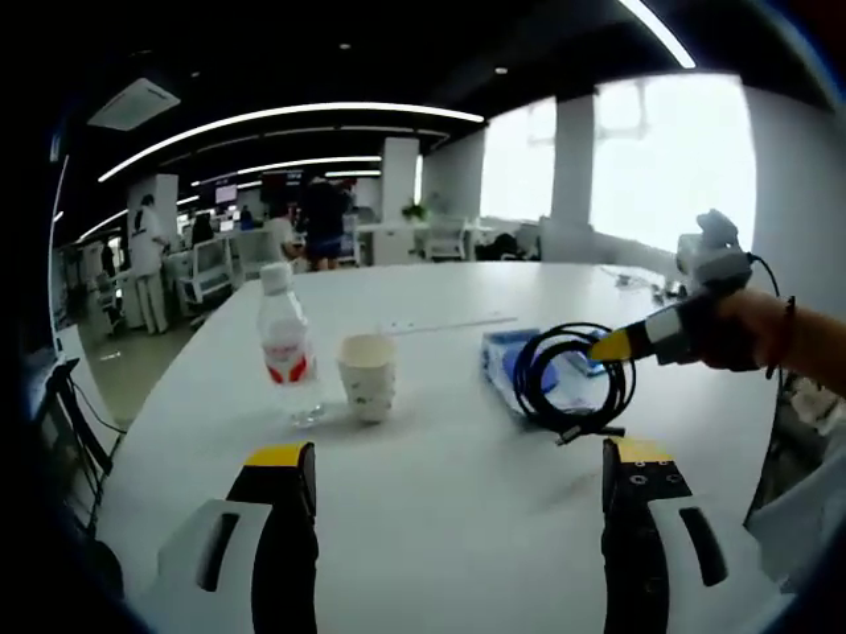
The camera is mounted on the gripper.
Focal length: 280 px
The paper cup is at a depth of 0.258 meters.
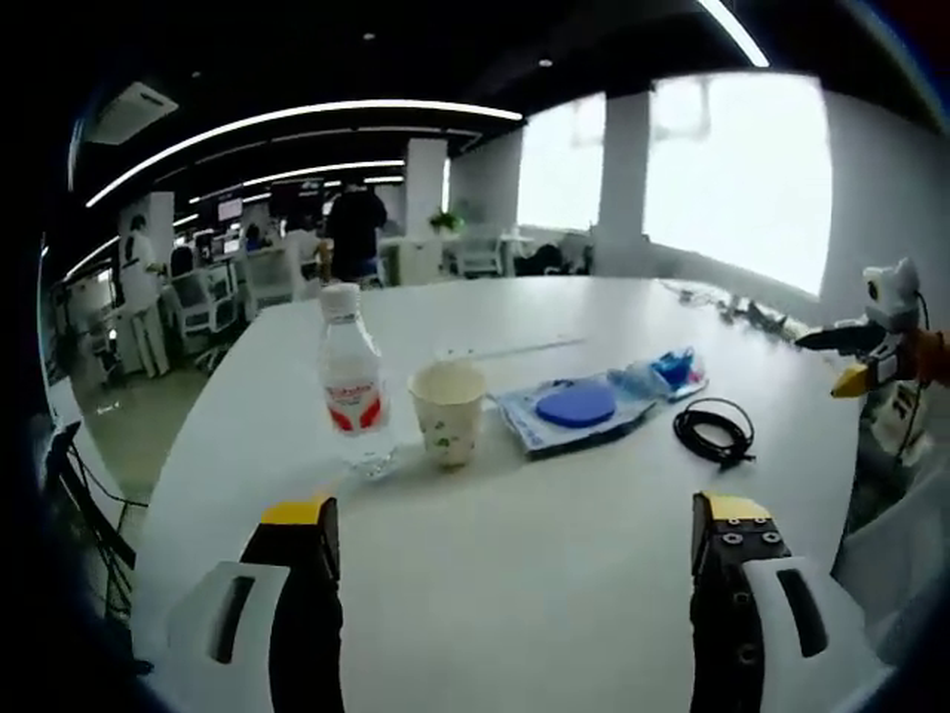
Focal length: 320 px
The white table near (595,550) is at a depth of 0.213 meters.
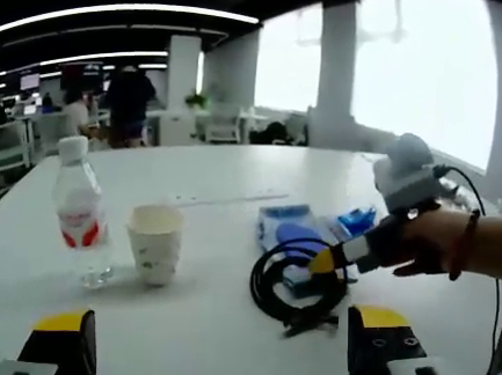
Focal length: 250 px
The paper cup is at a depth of 0.252 meters.
